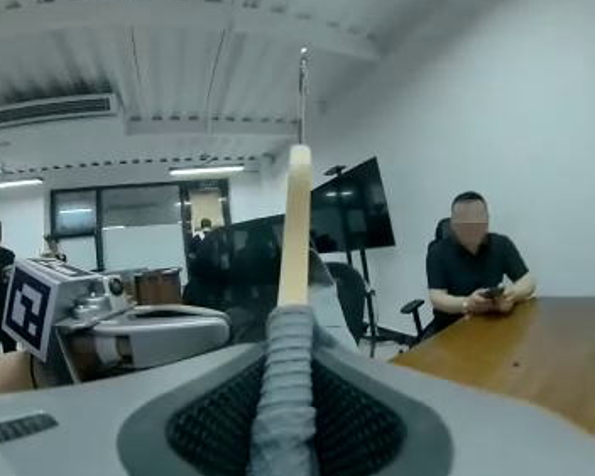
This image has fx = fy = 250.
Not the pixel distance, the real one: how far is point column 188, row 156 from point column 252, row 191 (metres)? ~1.21 m
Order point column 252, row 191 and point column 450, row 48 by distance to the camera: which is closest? point column 450, row 48
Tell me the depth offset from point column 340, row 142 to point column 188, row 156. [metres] ~1.04 m
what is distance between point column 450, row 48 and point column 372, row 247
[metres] ~1.60 m
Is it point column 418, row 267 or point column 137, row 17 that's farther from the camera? point column 418, row 267
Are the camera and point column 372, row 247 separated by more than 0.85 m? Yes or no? yes
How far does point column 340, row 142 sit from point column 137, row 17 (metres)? ~2.20 m
